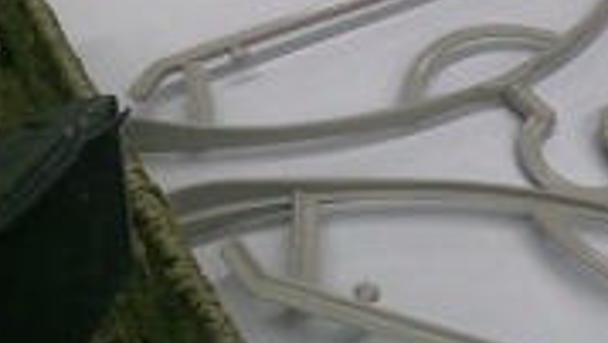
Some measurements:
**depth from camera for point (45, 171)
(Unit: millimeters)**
roughly 79 mm

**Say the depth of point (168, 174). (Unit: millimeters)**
roughly 346 mm

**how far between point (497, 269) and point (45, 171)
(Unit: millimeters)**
roughly 261 mm

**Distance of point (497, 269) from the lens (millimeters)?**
roughly 313 mm

